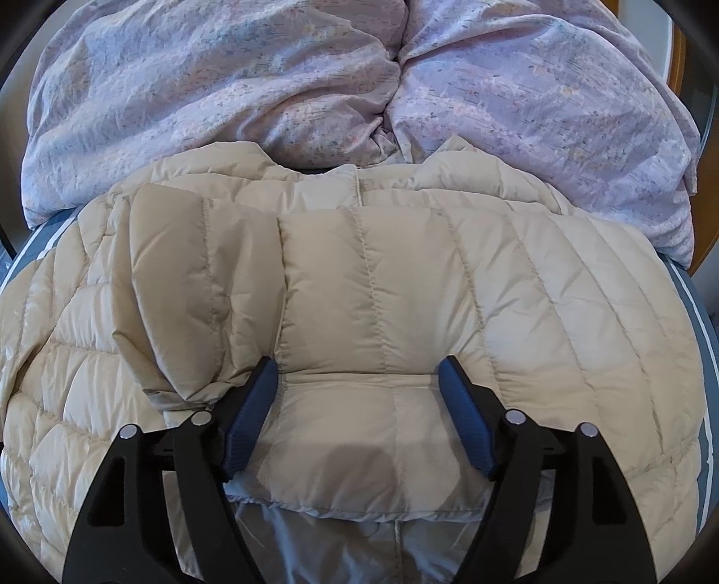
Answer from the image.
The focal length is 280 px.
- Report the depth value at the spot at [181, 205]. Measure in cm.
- I'd estimate 8.3 cm.
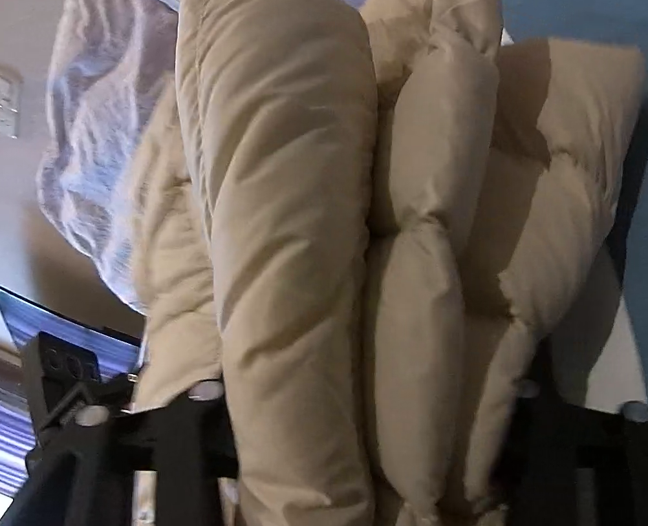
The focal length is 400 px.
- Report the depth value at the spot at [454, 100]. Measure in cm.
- I'd estimate 7.2 cm.
